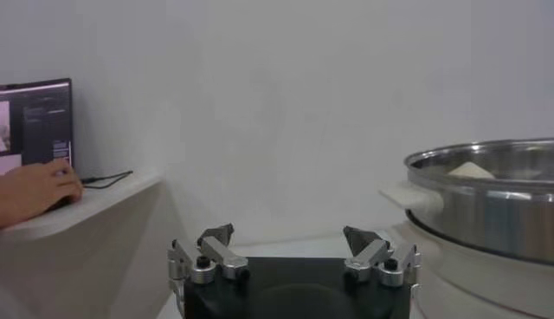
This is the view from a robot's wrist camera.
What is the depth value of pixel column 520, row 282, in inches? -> about 10.6 in
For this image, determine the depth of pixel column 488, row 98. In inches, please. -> about 25.8 in
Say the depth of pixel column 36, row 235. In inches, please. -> about 14.6 in
